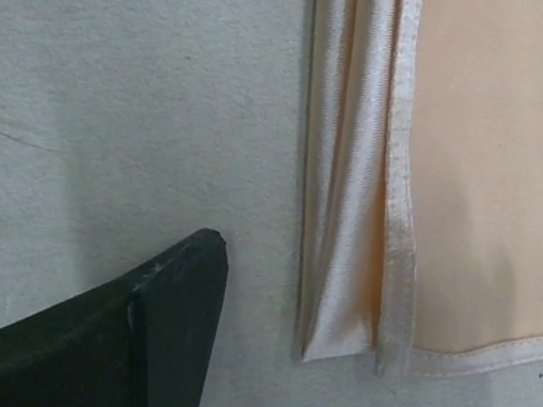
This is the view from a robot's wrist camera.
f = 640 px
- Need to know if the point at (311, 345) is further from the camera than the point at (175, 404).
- Yes
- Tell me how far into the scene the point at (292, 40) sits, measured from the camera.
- Approx. 15.5 centimeters
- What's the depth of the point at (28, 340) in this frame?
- Approx. 9.0 centimeters
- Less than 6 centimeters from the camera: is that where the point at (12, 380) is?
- No
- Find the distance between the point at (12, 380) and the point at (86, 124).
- Approx. 8.5 centimeters
